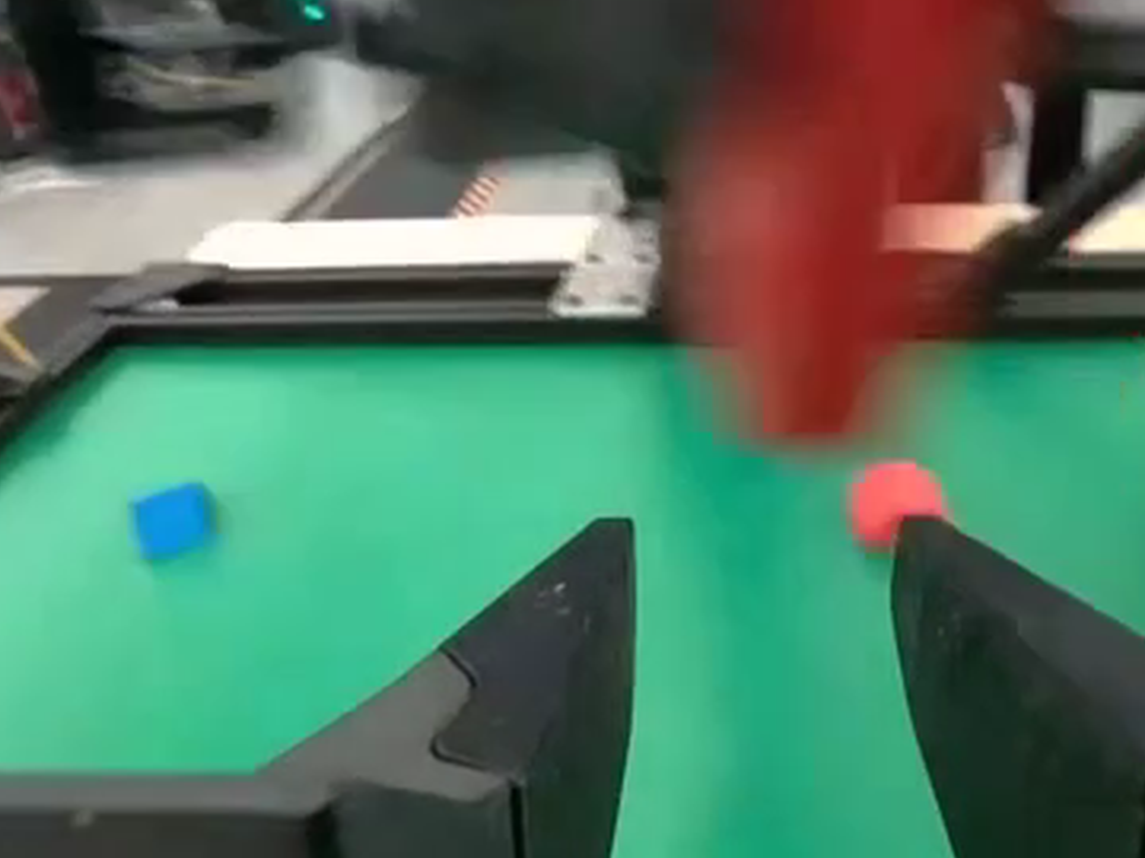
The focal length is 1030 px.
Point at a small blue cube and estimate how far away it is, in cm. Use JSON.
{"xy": [176, 510], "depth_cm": 45.7}
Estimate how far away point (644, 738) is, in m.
0.352
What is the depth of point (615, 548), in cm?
9.9
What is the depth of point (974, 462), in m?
0.459
